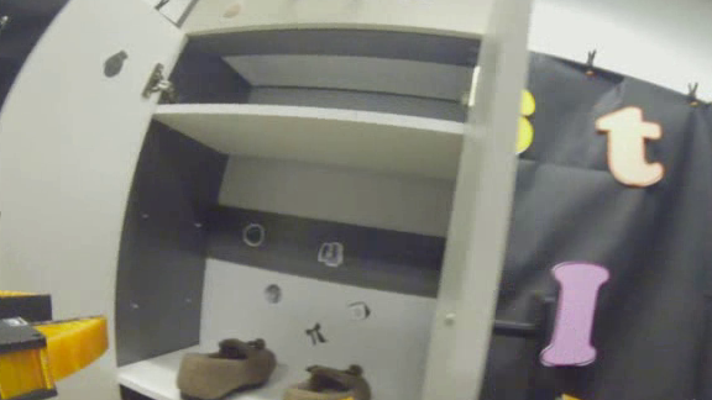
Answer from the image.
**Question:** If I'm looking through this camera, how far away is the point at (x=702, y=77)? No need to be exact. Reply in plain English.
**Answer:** 852 mm.

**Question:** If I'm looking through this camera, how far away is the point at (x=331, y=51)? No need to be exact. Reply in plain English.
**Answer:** 617 mm.

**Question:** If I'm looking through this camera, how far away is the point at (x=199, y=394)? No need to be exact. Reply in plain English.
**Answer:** 442 mm.

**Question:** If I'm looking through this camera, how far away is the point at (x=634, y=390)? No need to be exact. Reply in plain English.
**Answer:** 709 mm.

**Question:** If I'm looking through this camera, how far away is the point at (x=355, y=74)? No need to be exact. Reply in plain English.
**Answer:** 707 mm.

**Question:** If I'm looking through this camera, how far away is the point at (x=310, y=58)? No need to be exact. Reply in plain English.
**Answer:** 661 mm.

